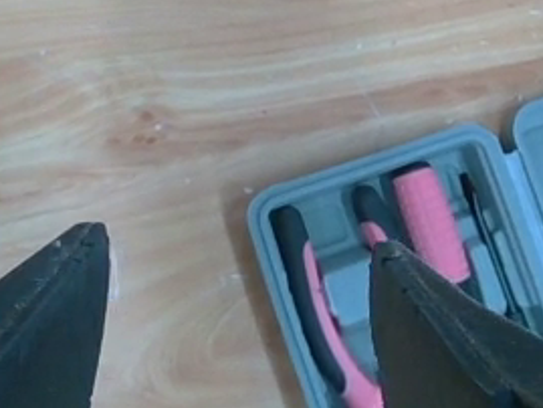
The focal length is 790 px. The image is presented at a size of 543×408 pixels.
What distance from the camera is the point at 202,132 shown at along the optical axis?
36.6 centimetres

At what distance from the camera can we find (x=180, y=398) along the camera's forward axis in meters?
0.354

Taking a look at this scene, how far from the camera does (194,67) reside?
0.368m

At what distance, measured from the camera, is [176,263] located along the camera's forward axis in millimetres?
359

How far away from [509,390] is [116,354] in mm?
291

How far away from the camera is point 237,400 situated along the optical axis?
358 millimetres

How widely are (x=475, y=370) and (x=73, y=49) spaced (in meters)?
0.309

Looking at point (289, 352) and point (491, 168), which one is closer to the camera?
point (289, 352)

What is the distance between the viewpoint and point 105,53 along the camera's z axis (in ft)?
1.185

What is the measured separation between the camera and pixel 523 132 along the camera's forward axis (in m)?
0.373

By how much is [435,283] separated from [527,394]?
39 mm

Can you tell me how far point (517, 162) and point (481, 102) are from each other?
0.040 m

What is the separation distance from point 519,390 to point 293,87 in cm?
30.5

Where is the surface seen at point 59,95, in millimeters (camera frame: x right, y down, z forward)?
(-97, -50, 356)

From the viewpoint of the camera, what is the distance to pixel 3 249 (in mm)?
347

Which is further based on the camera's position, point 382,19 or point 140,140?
point 382,19

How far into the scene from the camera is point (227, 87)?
36.9 cm

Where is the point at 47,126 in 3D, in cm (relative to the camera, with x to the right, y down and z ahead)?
(-10.2, -3.5, 35.4)

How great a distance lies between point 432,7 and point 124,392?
0.235 metres

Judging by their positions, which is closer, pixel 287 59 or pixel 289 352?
pixel 289 352

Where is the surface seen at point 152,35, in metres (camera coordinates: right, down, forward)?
(-0.056, -0.079, 0.366)
